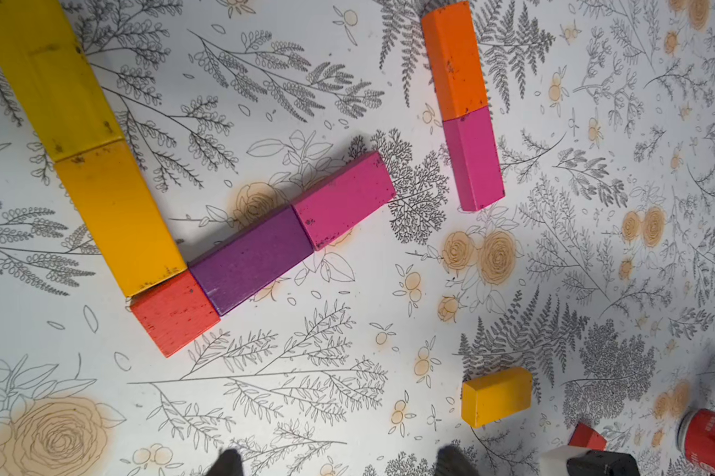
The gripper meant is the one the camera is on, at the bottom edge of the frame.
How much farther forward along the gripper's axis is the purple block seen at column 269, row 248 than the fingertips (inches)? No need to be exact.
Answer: About 4 inches
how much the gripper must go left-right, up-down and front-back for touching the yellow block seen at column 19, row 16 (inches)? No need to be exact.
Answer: 5 inches to the left / 4 inches up / 4 inches forward
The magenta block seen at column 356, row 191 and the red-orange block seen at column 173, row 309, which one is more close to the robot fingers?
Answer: The red-orange block
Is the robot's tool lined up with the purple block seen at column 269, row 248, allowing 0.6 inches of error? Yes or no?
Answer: No
